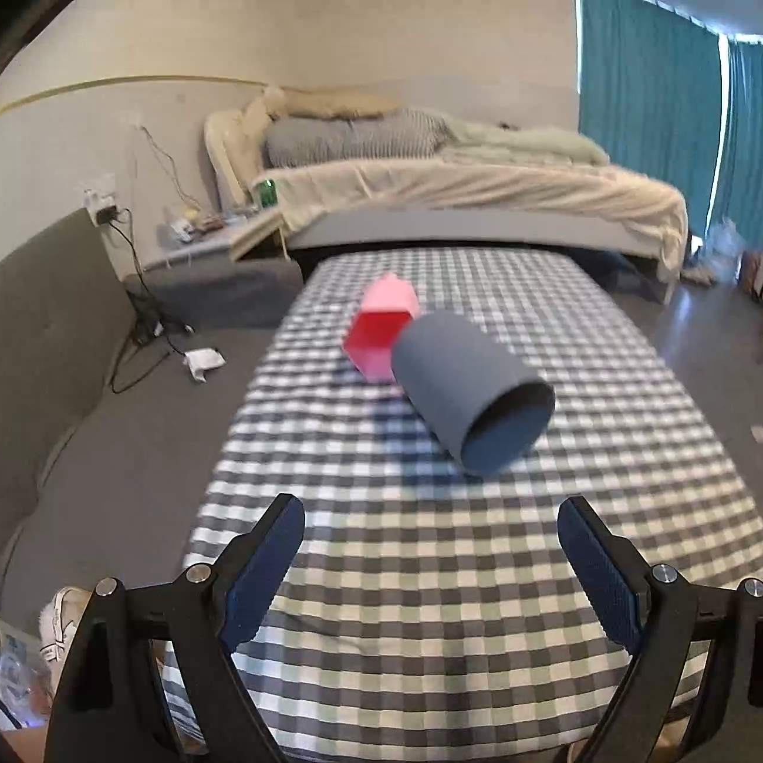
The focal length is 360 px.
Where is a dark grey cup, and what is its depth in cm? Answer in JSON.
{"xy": [468, 387], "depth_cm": 19.3}
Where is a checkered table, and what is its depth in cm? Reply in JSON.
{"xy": [444, 587], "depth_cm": 17.1}
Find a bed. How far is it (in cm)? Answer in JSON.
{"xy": [444, 187], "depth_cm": 128.0}
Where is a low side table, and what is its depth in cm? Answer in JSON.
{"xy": [221, 234], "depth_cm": 94.0}
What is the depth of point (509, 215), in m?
1.321
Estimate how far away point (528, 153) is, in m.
1.545
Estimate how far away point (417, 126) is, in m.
1.292
